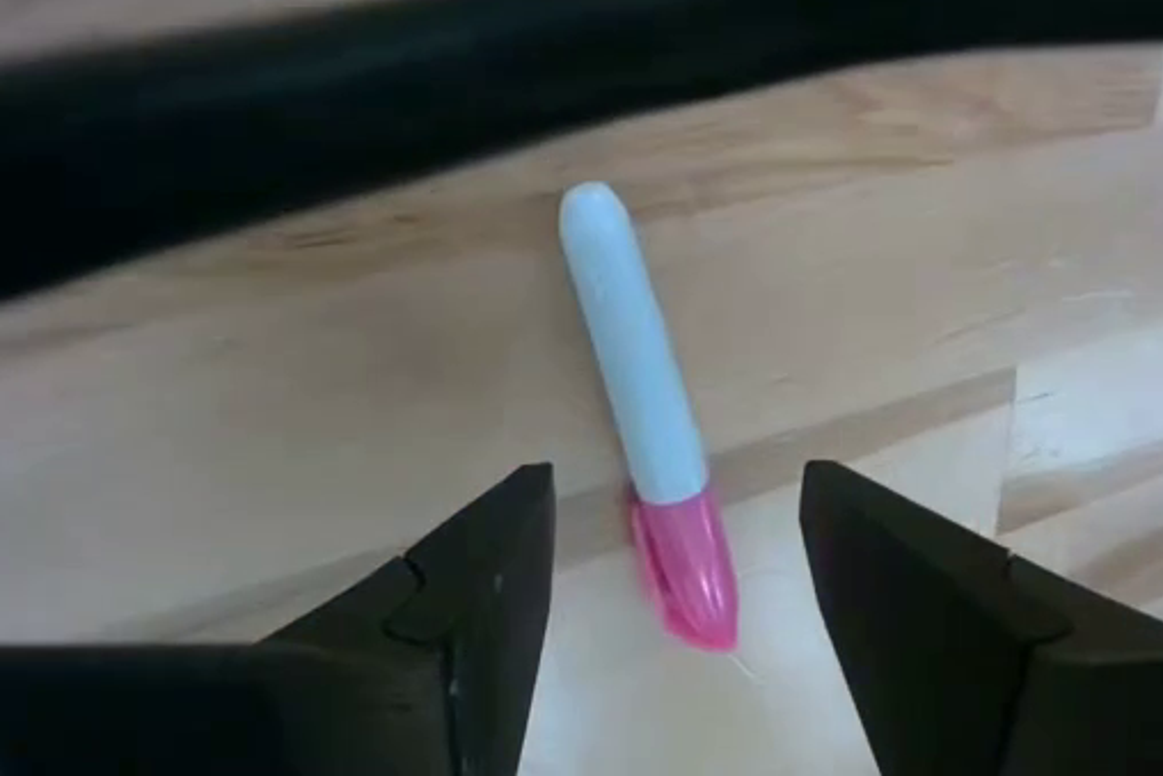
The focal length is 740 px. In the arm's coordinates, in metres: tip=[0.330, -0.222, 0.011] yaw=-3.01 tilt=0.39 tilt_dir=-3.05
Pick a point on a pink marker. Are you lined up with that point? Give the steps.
Pink marker: at (649, 410)
Where the gripper would land: (654, 465)
Offset right in the picture: about -0.001 m
Offset up in the picture: about 0.009 m
Picture right, in the arm's axes = (cos(yaw), sin(yaw)) = (cos(-3.01), sin(-3.01)) = (-0.991, -0.131)
Picture up, in the arm's axes = (-sin(yaw), cos(yaw)) = (0.131, -0.991)
Move = offset right * picture right + offset up * picture up = -0.001 * (-0.991, -0.131) + 0.009 * (0.131, -0.991) = (0.002, -0.009) m
Goal = tip + move = (0.330, -0.222) + (0.002, -0.009) = (0.332, -0.231) m
Length of the move = sqrt(0.002^2 + (-0.009)^2) = 0.009 m
Lined up (within 0.02 m)? 0.009 < 0.02, so yes
